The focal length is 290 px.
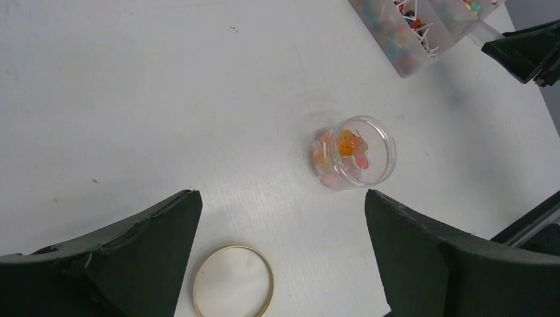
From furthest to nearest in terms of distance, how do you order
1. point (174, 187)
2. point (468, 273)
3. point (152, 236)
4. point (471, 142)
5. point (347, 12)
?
point (471, 142), point (347, 12), point (174, 187), point (152, 236), point (468, 273)

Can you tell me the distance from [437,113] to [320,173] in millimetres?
248

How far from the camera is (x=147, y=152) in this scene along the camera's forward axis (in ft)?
0.96

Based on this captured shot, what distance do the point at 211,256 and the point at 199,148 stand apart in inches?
4.49

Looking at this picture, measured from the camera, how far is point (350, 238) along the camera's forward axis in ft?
1.19

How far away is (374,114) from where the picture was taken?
0.41 m

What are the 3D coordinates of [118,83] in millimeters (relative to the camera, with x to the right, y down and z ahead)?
(-172, -81, 295)

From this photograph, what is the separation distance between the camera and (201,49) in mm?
334

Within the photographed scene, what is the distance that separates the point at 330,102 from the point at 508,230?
1.248 feet

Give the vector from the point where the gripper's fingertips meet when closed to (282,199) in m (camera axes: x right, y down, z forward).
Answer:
(0.000, 0.026, 0.189)

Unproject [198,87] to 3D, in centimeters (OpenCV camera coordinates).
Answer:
(-9.7, -8.4, 32.5)

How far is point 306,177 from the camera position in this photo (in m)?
0.35

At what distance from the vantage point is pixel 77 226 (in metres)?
0.26

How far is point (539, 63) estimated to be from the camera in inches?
14.19

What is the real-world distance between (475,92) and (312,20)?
33.0 cm

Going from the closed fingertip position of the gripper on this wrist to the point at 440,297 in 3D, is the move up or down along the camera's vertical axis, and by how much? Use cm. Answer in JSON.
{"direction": "down", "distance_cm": 1.8}

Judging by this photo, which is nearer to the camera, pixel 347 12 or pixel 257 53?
pixel 257 53

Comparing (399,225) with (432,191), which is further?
(432,191)

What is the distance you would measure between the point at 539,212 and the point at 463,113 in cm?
23.5

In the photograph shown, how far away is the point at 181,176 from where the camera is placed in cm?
30.1

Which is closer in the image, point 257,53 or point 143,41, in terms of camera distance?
point 143,41

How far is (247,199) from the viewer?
1.058ft

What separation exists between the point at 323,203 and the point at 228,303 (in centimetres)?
15.6

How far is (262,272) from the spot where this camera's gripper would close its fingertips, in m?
0.19

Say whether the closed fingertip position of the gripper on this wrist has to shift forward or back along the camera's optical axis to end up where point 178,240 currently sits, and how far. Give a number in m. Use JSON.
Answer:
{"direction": "back", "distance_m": 0.029}

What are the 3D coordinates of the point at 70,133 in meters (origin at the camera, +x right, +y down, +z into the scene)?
(-0.204, -0.027, 0.271)

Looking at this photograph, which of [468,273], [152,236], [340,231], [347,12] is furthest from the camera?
[347,12]
